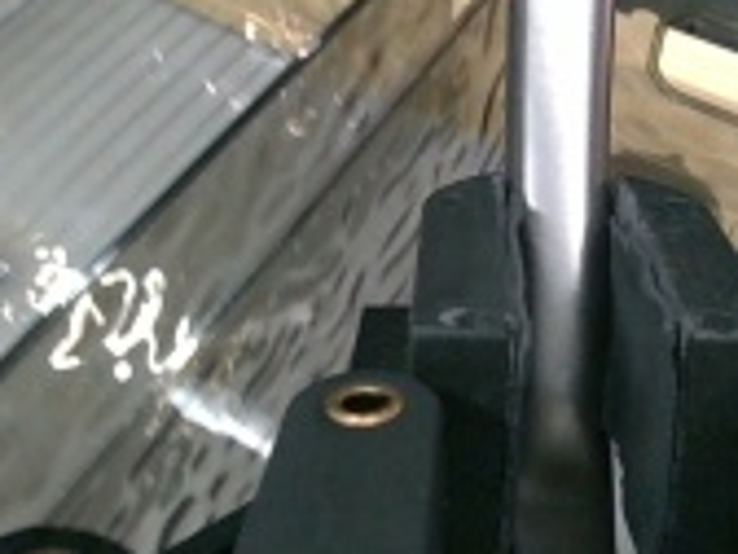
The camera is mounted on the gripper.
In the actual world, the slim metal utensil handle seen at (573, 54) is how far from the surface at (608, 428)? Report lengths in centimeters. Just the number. 3.8
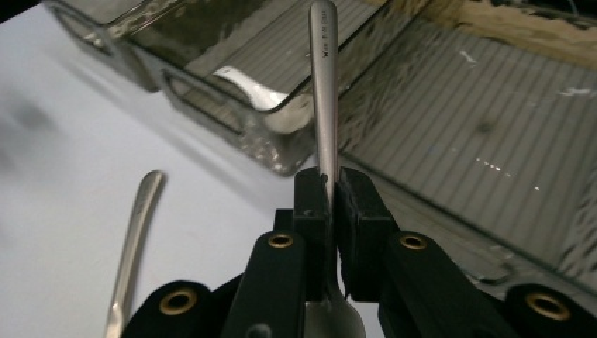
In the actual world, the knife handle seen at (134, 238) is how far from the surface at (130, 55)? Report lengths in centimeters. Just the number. 16.4
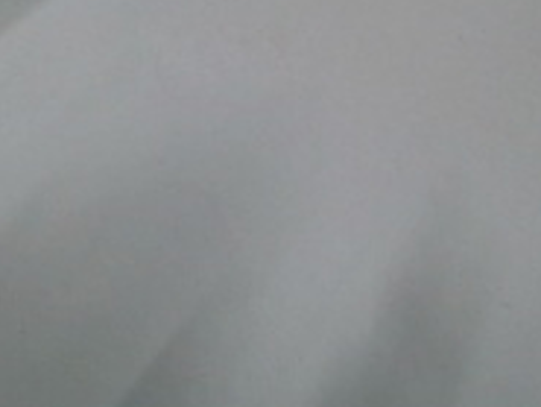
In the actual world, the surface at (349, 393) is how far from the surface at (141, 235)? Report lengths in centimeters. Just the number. 5.9
